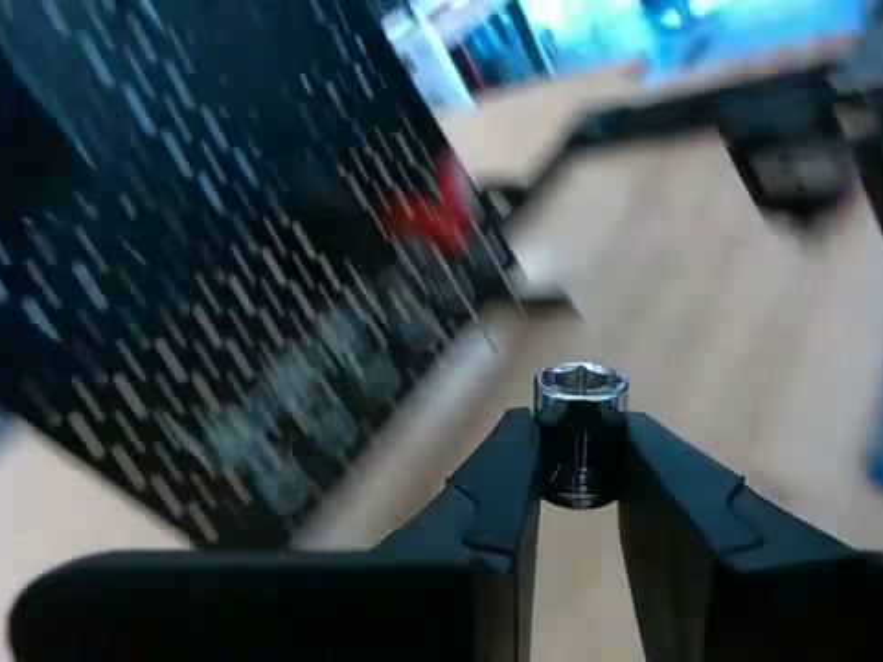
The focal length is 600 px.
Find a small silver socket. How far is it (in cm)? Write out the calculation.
Pixel: (580, 427)
Edge pixels: (581, 363), (581, 508)
Apparent size = 508 - 363 = 145 px
True size ≈ 2.4 cm
Depth = focal length * true size / apparent size = 600 * 2.4 / 145 = 9.9 cm
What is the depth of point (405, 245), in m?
0.399
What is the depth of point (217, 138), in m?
0.324
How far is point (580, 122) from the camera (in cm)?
72.4
